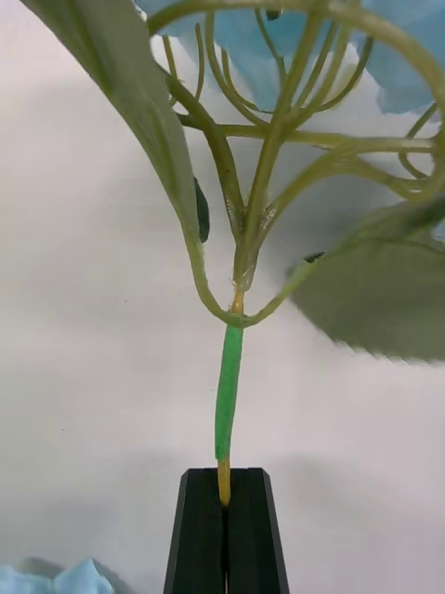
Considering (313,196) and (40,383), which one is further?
(40,383)

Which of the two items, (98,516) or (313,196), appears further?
(98,516)

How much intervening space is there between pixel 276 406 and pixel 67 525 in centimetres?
10.8

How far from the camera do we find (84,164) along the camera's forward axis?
0.474 ft

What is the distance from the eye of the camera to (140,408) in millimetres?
150

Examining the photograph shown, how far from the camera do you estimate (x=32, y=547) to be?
162 mm

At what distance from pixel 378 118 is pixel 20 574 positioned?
0.238m

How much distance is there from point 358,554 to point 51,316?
0.517 feet

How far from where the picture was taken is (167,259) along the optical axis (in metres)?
0.144

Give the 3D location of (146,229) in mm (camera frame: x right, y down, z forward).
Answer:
(-30, -27, 144)

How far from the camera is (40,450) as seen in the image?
0.157 meters

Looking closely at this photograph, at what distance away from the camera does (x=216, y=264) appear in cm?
14.2

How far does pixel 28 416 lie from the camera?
0.156m

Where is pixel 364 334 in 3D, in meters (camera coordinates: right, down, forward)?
(0.052, 0.014, 0.134)

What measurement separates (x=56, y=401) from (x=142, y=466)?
0.046 meters

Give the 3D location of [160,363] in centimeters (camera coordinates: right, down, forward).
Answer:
(-2.5, 2.7, 14.7)

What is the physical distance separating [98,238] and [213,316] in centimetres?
5.6

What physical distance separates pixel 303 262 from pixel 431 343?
0.179ft

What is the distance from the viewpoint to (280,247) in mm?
138

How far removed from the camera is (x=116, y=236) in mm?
145
